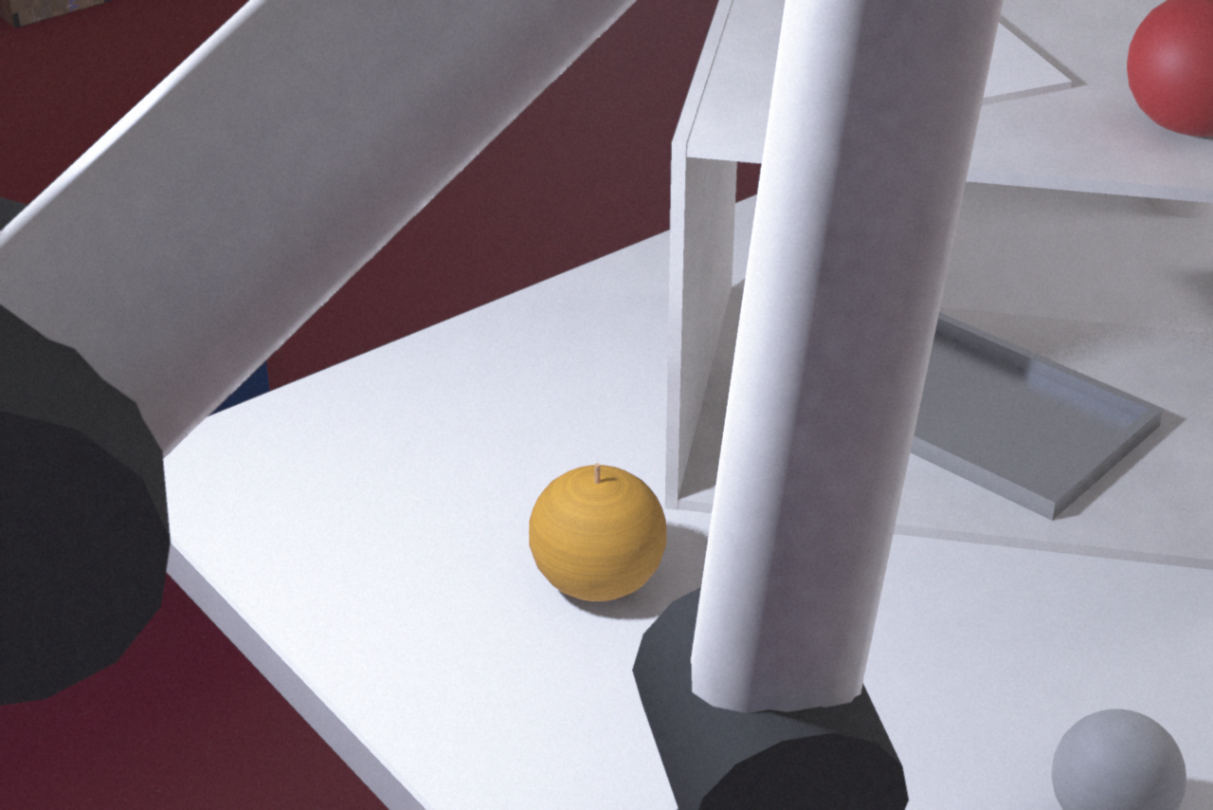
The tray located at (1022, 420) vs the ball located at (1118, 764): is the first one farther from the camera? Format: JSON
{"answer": true}
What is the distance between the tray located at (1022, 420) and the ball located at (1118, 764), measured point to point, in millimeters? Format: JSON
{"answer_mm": 293}
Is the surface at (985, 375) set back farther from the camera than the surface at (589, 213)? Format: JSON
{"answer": false}
